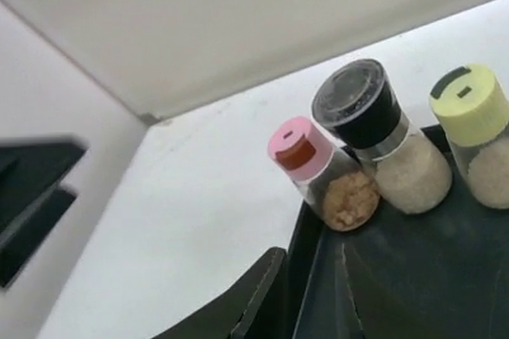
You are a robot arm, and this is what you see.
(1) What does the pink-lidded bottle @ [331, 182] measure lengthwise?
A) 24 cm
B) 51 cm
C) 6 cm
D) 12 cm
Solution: D
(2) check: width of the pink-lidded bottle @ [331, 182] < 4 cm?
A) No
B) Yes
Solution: A
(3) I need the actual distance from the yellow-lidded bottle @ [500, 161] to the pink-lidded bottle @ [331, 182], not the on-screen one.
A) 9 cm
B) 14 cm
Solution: B
